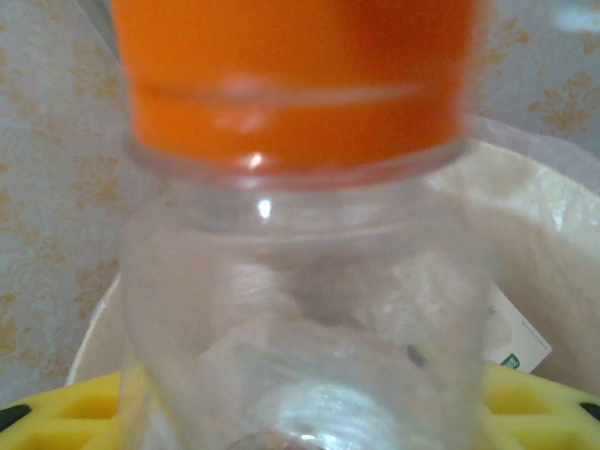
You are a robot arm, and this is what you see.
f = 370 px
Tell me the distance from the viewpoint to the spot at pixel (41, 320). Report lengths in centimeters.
28.1
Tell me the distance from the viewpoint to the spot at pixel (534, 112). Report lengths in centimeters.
30.9
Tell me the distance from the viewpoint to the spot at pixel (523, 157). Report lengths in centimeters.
18.0
